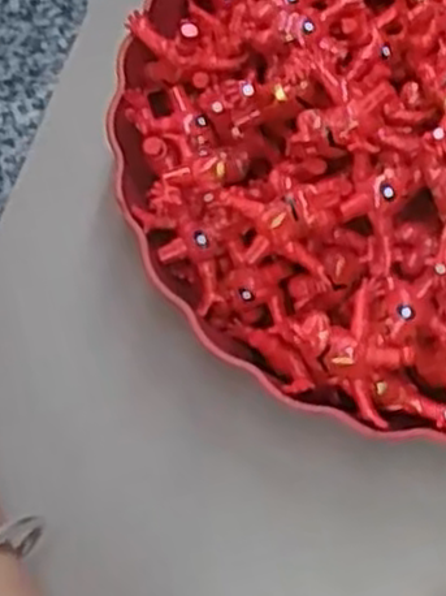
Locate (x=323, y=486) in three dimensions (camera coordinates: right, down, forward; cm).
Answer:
(3.9, 7.2, 37.7)

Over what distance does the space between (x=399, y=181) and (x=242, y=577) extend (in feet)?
0.52

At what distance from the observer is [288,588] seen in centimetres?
36.6

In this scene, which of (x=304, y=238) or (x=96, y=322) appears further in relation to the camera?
(x=96, y=322)

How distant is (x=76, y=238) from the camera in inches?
15.75

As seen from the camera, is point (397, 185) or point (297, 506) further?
point (297, 506)

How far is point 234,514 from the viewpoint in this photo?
37.6 centimetres

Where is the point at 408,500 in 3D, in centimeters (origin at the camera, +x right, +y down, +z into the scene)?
(7.2, 7.7, 37.4)

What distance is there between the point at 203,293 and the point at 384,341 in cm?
7.0

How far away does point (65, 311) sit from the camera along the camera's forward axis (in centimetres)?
39.5

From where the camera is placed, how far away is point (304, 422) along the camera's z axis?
38.3cm

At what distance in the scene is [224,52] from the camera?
38.2 centimetres

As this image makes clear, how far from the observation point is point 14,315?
39.6 centimetres

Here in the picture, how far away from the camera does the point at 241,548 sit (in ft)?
1.22

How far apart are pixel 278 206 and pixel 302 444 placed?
104 millimetres

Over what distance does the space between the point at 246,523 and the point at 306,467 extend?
31mm

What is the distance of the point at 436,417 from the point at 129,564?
0.410 ft

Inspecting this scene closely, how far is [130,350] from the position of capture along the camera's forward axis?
1.281ft

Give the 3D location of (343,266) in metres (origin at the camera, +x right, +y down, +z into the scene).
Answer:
(0.044, -0.012, 0.345)

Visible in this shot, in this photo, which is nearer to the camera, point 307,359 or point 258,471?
point 307,359

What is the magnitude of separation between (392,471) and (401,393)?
4.7cm
